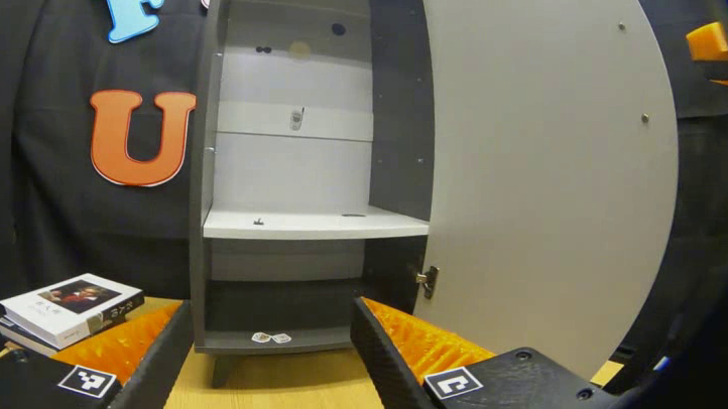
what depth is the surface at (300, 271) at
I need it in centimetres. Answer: Roughly 66.7 centimetres.
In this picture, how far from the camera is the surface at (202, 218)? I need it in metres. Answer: Looks like 0.353 metres.
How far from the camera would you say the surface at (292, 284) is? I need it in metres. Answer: Depth: 0.645 metres.
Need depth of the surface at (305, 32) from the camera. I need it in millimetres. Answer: Maybe 622 millimetres.
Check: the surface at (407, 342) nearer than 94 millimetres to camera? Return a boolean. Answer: false
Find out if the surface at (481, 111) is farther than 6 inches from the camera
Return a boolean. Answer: true
